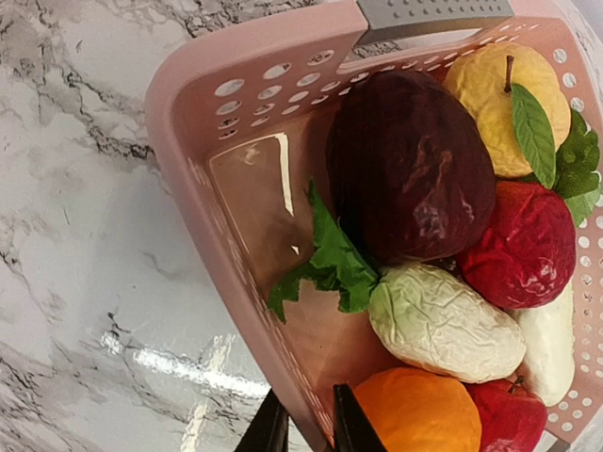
- If the gripper shifted slightly right, as seen from its camera, would its distance to the red ball @ column 520, row 266 become larger or smaller?
= smaller
- Which way should the glossy red toy apple @ column 512, row 413 slide to reach the farther side edge of the photo, left or right?
= left
